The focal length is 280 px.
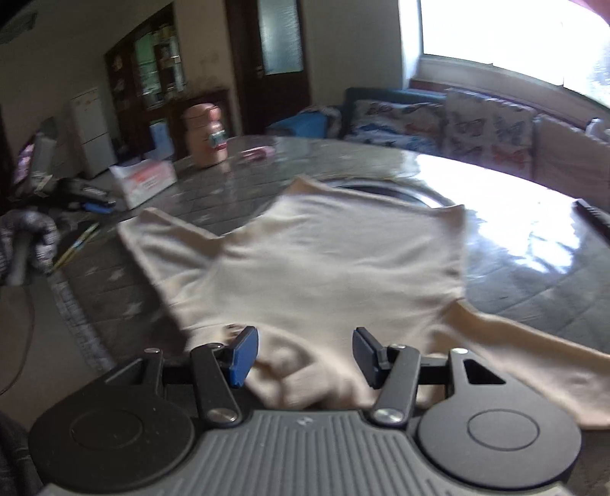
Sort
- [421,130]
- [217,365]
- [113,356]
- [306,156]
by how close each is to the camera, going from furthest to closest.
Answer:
1. [421,130]
2. [306,156]
3. [113,356]
4. [217,365]

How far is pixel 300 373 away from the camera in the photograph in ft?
0.62

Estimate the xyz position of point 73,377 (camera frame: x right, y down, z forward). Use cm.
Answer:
(-24.3, 11.9, 20.4)

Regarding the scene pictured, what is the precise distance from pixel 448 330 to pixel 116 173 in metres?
0.63

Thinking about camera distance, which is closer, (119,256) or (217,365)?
(217,365)

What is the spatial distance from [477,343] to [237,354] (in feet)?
0.68

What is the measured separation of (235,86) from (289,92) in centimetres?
57.5

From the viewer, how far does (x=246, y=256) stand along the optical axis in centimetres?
32.2

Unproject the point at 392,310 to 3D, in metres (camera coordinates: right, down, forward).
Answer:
(0.079, 0.042, 0.246)

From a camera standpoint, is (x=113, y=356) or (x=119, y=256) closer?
(x=113, y=356)

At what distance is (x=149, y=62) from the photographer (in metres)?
3.17

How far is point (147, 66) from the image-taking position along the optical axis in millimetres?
3221

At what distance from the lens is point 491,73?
160.2cm

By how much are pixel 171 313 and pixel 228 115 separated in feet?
9.73

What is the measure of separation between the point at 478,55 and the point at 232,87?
2.43m

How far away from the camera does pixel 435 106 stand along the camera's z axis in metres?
1.48

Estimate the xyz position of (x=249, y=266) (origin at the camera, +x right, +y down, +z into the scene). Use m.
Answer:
(-0.061, 0.003, 0.310)

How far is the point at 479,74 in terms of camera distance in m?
1.67

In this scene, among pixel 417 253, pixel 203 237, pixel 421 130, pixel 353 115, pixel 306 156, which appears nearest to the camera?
pixel 417 253

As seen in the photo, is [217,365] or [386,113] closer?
[217,365]

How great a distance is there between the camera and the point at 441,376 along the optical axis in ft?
0.26

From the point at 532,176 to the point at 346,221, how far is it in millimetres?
1661

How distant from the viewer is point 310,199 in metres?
0.44
